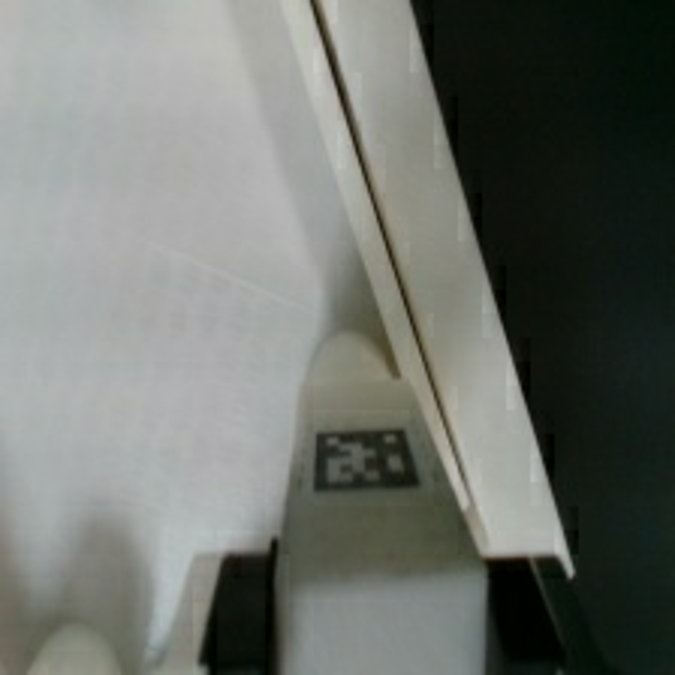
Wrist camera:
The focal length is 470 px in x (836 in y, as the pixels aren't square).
1. Between the spot at pixel x=607, y=459 and the spot at pixel x=432, y=366, what's closest to the camera?
The spot at pixel x=432, y=366, by the look of it.
2. Tell me the distance from the camera to the spot at pixel x=348, y=613.
The camera is 6.8 centimetres from the spot at pixel x=348, y=613.
3. At what distance from the camera does the spot at pixel x=76, y=134 appear?
15.2 centimetres.
4. What's the range from the camera to the spot at pixel x=73, y=408?
Maybe 16.2 centimetres.
5. Depth estimate for the spot at pixel x=239, y=91, please.
Close to 15.2 centimetres.
6. how far away is the spot at pixel x=25, y=281 from the camera in this shot
Close to 15.7 centimetres.
